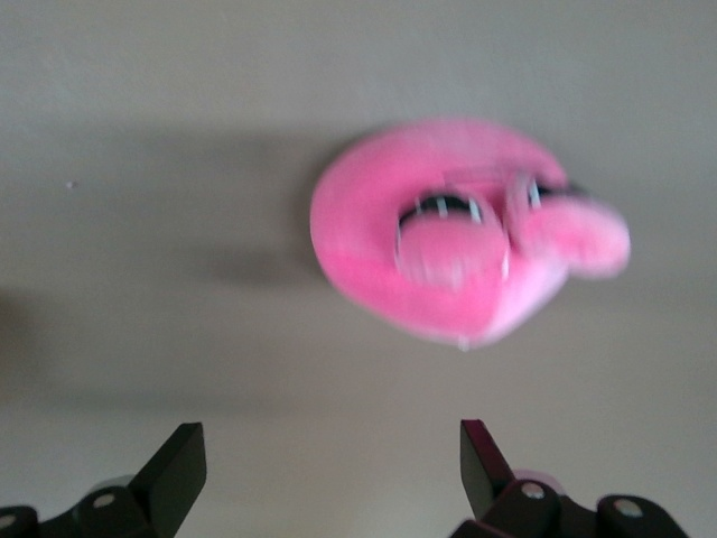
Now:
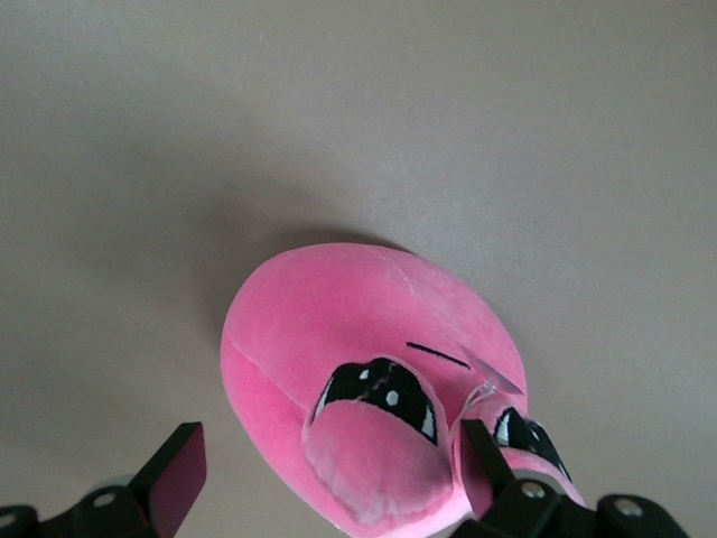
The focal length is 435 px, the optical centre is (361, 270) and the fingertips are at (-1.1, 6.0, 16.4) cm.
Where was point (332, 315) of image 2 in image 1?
[381, 188]
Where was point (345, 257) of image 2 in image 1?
[374, 146]
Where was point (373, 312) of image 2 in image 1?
[410, 171]
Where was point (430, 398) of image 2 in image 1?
[470, 195]
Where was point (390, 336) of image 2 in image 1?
[430, 178]
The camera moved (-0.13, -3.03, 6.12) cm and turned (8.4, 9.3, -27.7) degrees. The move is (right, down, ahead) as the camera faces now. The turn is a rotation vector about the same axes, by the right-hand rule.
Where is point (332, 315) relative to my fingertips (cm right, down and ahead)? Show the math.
In image 1: (381, 188)
Lens distortion: small
With the camera's turn undone = (381, 188) rotated by (-8.4, -9.3, 27.7) degrees = (333, 252)
Shift in y = 252 − 315 = -63 px
Pixels from centre = 252 − 270 = -18 px
Depth = (focal length × move down − pixels from centre × move ahead) / shift = (435 × (-3.03) − (-18) × 6.12) / (-63) = (-1318.05 − (-110.16)) / (-63) = -1207.89 / (-63) = 19.2 cm
Right of the camera = (x − centre x) × depth / focal length = (332 − 361) × 19.2 / 435 = -1.3 cm
Down from the camera = (y − centre y) × depth / focal length = (315 − 270) × 19.2 / 435 = 2.0 cm
Offset = (right, down, depth) − fingertips = (-1.3, 2.0, 19.2) − (-1.1, 6.0, 16.4) = (-0.2, -4.0, 2.8) cm
Between the fingers? no
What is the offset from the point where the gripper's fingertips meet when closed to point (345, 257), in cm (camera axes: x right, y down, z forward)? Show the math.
In image 1: (374, 146)
Lens distortion: small
With the camera's turn undone = (374, 146) rotated by (-8.4, -9.3, 27.7) degrees = (346, 214)
Shift in y = 214 − 257 = -43 px
Pixels from centre = 214 − 270 = -56 px
Depth = (focal length × move down − pixels from centre × move ahead) / shift = (435 × (-3.03) − (-56) × 6.12) / (-43) = (-1318.05 − (-342.72)) / (-43) = -975.33 / (-43) = 22.7 cm
Right of the camera = (x − centre x) × depth / focal length = (345 − 361) × 22.7 / 435 = -0.8 cm
Down from the camera = (y − centre y) × depth / focal length = (257 − 270) × 22.7 / 435 = -0.7 cm
Offset = (right, down, depth) − fingertips = (-0.8, -0.7, 22.7) − (-1.1, 6.0, 16.4) = (0.3, -6.7, 6.3) cm
Between the fingers? no
